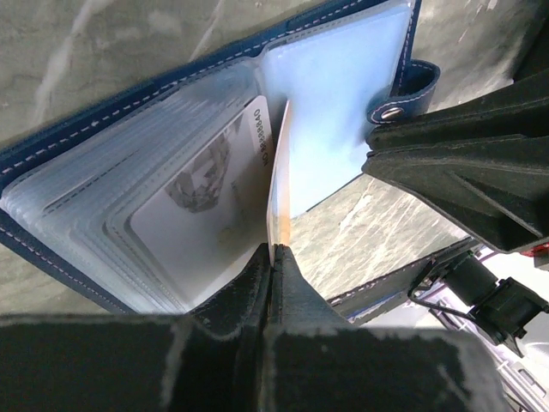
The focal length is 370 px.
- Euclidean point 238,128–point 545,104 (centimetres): 11.5
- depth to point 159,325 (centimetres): 3.4
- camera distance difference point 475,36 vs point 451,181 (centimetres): 2.4
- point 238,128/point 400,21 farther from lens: point 400,21
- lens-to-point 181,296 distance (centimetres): 12.9
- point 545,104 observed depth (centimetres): 13.2
